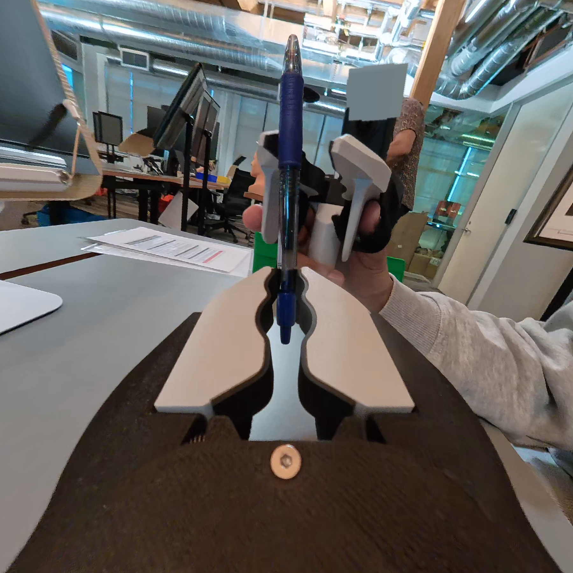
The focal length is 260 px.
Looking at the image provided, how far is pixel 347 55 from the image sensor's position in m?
3.656

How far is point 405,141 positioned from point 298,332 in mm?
1463

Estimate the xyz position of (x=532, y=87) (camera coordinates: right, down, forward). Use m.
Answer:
(2.633, -2.123, 2.719)

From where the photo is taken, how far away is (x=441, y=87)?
3199 millimetres

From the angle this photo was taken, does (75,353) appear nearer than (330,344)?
No

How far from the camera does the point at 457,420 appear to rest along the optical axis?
6.0 cm

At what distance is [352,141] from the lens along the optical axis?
0.116 meters

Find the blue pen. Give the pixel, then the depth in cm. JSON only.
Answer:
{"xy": [289, 166], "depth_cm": 11.6}

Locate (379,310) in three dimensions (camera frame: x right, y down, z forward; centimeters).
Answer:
(9.2, 2.5, 25.1)

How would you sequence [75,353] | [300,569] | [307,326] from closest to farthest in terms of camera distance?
[300,569], [307,326], [75,353]

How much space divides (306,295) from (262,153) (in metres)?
0.080

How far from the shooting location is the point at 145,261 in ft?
1.522

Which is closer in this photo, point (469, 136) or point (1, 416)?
point (1, 416)

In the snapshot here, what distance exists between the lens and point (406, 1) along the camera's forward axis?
235.1 centimetres

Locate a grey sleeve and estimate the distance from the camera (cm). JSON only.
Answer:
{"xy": [480, 362], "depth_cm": 25.7}

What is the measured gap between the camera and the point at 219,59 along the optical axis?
456.3cm

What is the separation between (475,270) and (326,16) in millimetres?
3910

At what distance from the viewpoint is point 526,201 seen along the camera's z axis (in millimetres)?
2432

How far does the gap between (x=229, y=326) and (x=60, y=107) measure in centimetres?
32.3

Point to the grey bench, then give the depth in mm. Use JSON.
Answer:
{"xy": [100, 312], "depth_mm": 295}
